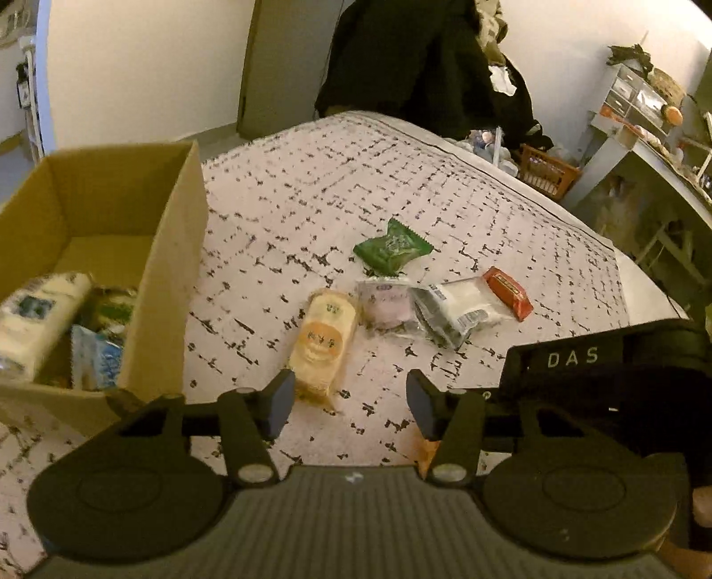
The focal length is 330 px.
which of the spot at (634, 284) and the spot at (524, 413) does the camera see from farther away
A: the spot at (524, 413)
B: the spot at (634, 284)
B: the spot at (634, 284)

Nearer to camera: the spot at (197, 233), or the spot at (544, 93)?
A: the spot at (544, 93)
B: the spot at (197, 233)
B: the spot at (197, 233)

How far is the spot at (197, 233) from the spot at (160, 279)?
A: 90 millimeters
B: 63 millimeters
A: 90 millimeters

